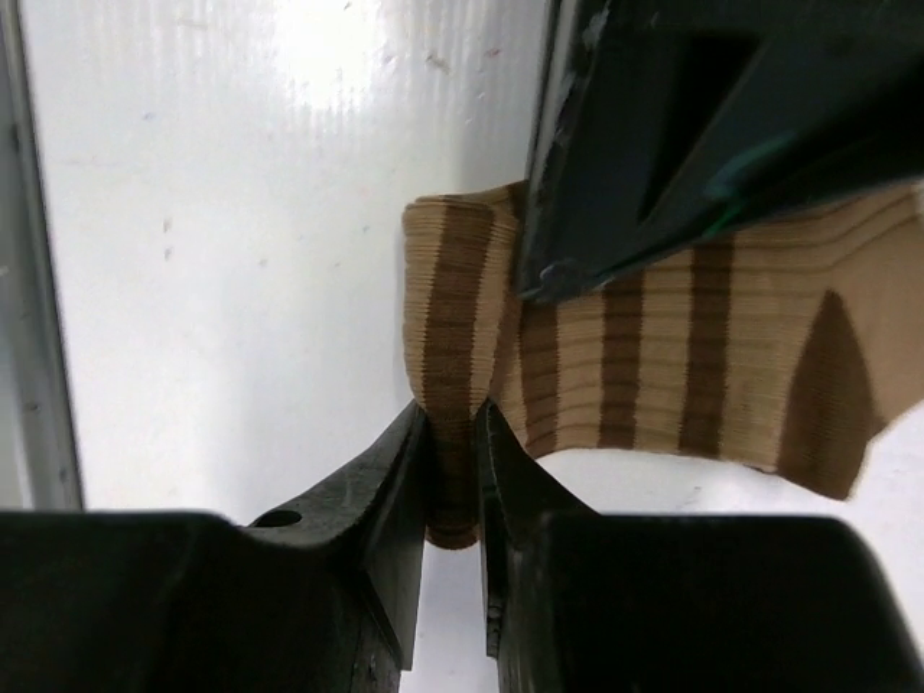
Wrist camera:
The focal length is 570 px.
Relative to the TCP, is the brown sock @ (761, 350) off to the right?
Yes
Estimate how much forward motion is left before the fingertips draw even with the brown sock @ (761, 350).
0.02 m
